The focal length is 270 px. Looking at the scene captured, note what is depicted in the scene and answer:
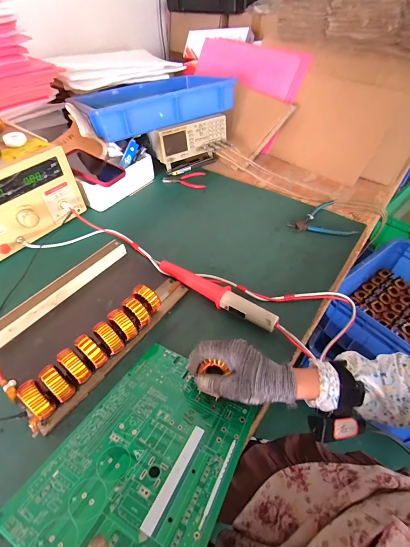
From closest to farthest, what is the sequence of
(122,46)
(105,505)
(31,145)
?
(105,505) < (31,145) < (122,46)

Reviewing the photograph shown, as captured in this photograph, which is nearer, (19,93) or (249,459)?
(249,459)

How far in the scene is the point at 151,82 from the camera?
87.1 cm

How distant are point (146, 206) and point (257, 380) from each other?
537 millimetres

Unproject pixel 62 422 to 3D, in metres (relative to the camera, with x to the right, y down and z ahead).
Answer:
(-0.192, 0.201, 0.369)

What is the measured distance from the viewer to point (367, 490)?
37.5cm

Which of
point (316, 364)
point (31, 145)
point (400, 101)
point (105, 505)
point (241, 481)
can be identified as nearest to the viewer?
point (105, 505)

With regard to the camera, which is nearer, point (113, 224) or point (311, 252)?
point (311, 252)

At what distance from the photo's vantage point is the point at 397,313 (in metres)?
0.91

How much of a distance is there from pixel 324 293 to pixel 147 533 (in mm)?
420

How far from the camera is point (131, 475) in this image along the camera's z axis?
29.0 centimetres

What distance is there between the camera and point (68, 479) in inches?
11.06

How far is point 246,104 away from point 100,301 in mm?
715

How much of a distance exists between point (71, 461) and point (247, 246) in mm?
461

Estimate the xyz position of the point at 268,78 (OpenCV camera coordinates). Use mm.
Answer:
(202, -623, 875)

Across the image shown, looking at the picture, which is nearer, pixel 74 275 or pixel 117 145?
pixel 74 275

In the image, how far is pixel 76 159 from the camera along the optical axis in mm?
826

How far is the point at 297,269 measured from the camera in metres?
0.56

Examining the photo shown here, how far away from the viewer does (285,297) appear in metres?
0.50

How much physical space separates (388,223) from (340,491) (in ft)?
3.56

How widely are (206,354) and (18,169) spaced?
49.9cm

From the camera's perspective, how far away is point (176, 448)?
31.7 cm

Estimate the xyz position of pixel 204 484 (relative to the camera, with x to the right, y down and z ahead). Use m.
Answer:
(-0.001, 0.225, 0.291)
